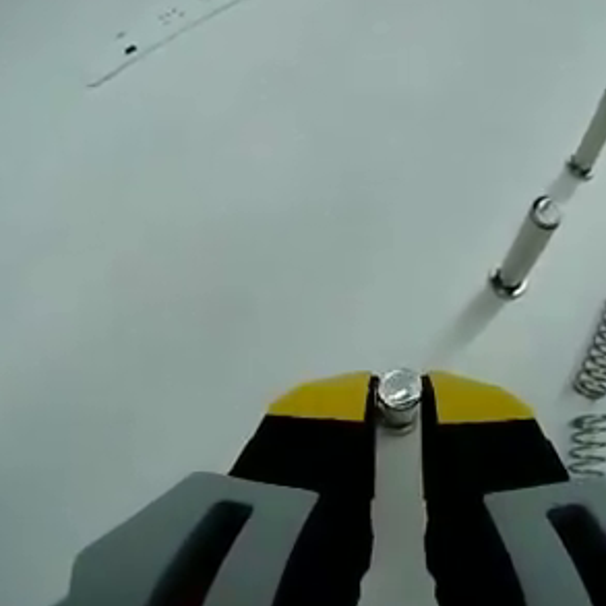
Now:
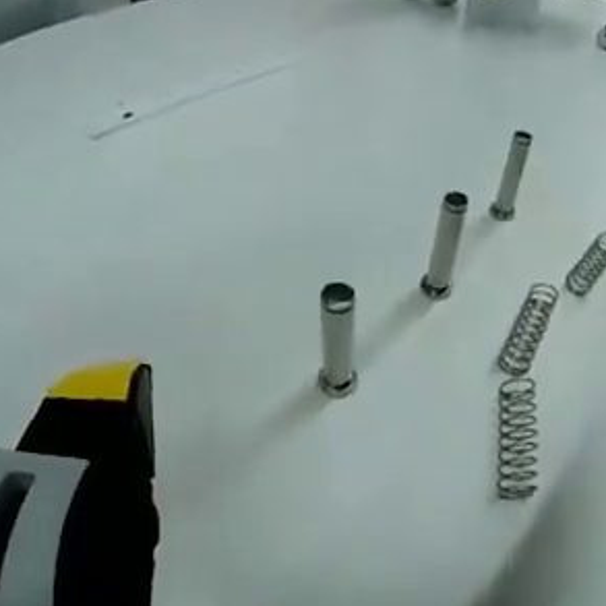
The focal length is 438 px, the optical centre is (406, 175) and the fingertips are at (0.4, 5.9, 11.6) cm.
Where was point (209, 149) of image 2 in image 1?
[230, 84]
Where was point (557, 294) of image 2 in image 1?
out of view
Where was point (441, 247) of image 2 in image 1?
[521, 247]
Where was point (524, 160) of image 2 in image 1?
out of view
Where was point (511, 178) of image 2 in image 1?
[596, 137]
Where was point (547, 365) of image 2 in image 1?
out of view
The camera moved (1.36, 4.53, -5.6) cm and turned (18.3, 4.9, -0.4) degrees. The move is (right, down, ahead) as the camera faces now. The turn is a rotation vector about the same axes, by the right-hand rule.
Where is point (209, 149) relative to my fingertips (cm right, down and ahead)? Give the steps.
Match in image 1: (230, 84)
Lens distortion: noticeable, but triangulation still works here
With the camera's turn undone = (230, 84) rotated by (-18.3, -4.9, 0.4) degrees = (188, 223)
Shift in y = 223 - 149 = 74 px
Pixels from centre = 223 - 175 = 48 px
Depth = (focal length * move down - pixels from centre * move ahead) / shift = (438 * 4.53 - 48 * (-5.6)) / 74 = (1984.14 - (-268.8)) / 74 = 2252.94 / 74 = 30.4 cm
Right of the camera: about -14.7 cm
Down from the camera: about -1.9 cm
From the fingertips = (right, down, depth) - fingertips = (-14.7, -1.9, 30.4) - (0.4, 5.9, 11.6) = (-15.1, -7.8, 18.8) cm
Would the fingertips close on that exact spot? no
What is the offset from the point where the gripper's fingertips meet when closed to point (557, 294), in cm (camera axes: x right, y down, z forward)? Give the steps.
Match in image 1: out of view, so can't triangulate
Depth: about 21.0 cm
Right of the camera: about 7.8 cm
Down from the camera: about 6.2 cm
From the fingertips = (right, down, depth) - fingertips = (7.8, 6.2, 21.0) - (0.4, 5.9, 11.6) = (7.4, 0.3, 9.4) cm
Would the fingertips close on that exact spot? no
